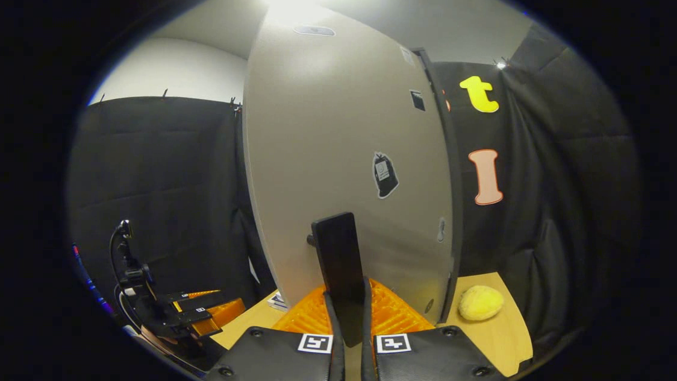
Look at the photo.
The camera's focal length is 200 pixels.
* **distance between pixel x=480, y=132 and the dark upright handle located at x=339, y=268:** 95.6 centimeters.
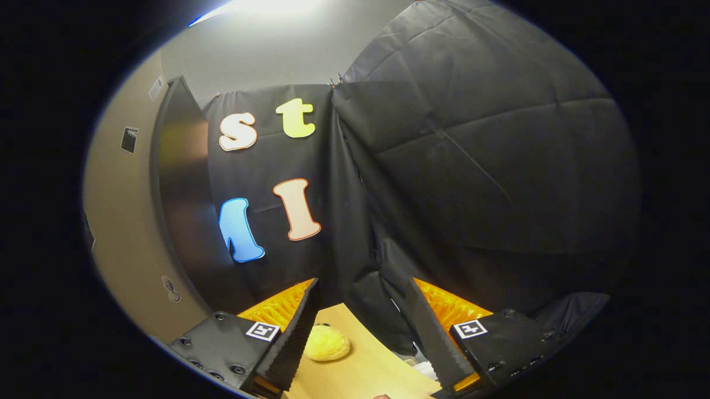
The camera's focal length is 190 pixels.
* **distance between pixel x=346, y=265 and pixel x=380, y=178:** 50.4 centimeters.
